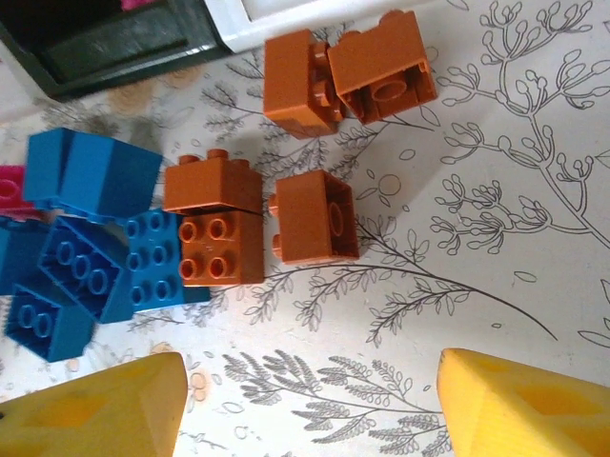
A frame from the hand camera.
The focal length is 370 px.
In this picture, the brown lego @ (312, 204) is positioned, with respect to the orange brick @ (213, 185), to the right.
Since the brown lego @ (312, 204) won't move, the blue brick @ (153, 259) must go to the right in the image to meet it.
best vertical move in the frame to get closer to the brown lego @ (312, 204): up
